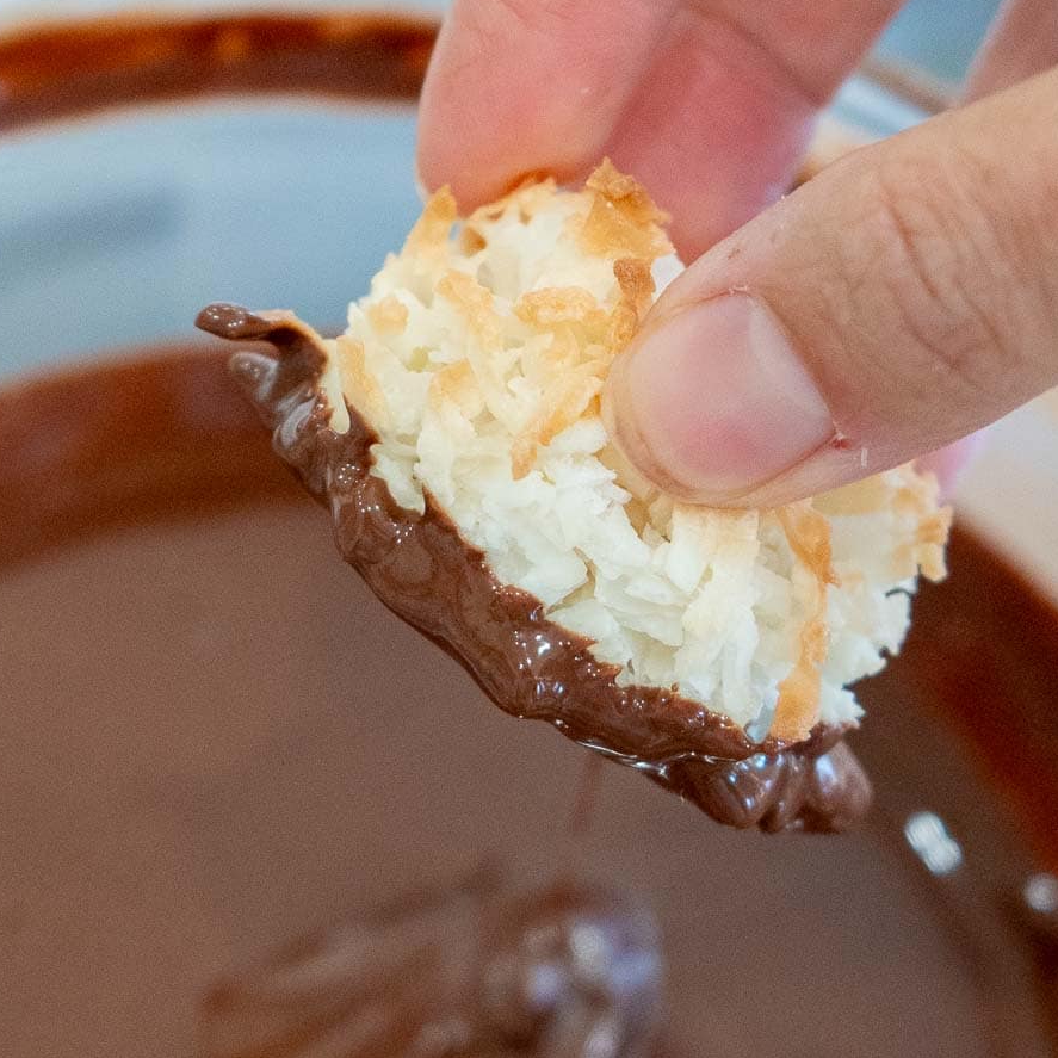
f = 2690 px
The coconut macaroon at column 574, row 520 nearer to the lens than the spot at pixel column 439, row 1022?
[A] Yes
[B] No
A
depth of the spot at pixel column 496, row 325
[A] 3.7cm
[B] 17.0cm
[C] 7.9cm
B
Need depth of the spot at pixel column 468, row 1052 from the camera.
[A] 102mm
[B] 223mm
B
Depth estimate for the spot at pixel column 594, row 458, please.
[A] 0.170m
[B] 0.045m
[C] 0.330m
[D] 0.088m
A
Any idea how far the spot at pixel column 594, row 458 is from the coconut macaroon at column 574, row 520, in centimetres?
0.5cm
